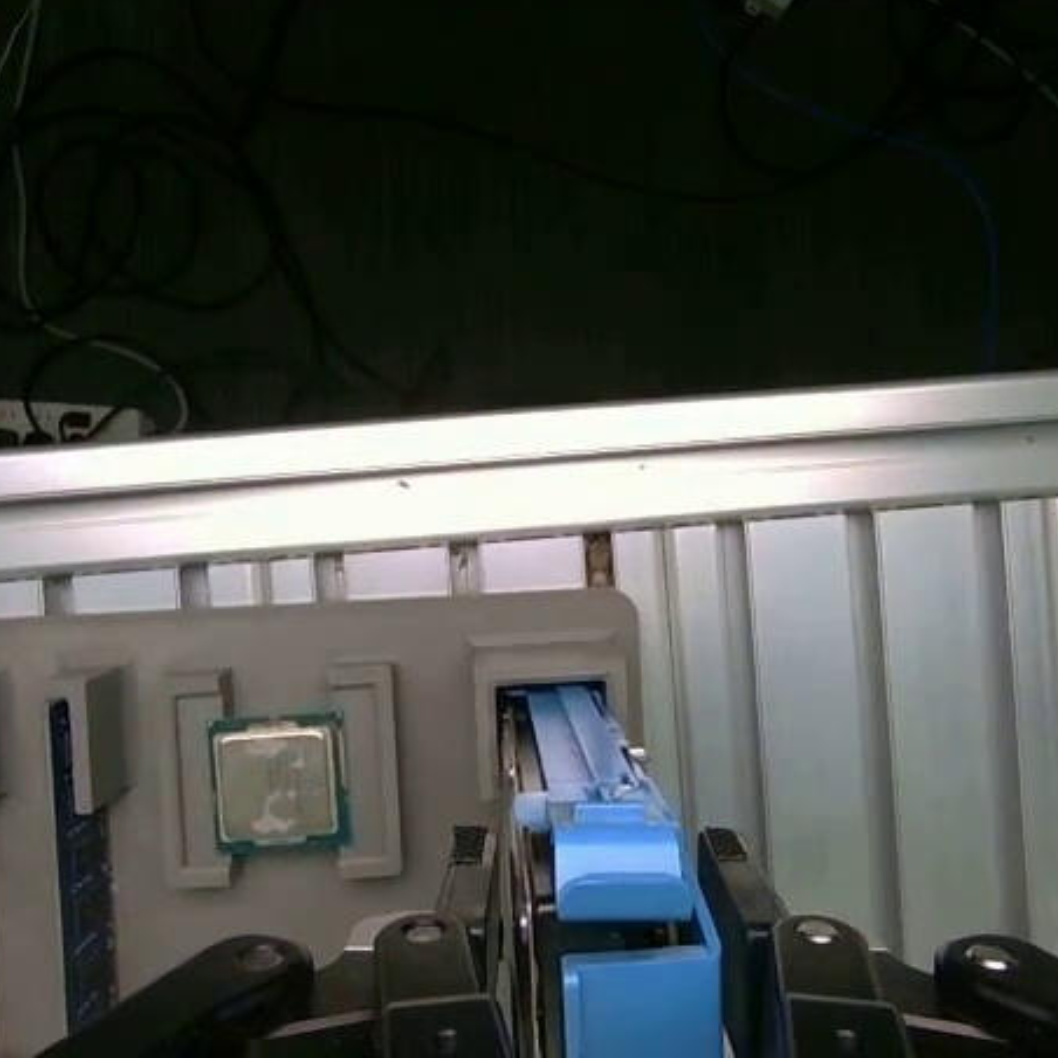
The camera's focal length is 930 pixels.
<question>Of the disk or the processor, which would a left-moving sweep hit last?</question>
<answer>the processor</answer>
<question>If you listed the objects in the order a Hebrew reader scans a line, which comes last, the processor or the disk?</question>
<answer>the processor</answer>
<question>If the camera may only move in a straight line, which of the disk or the processor is the longer trip to bump?</question>
<answer>the processor</answer>
<question>If the camera pans right, will the tray @ (127, 649) drift toward the middle of the frame?</question>
<answer>no</answer>
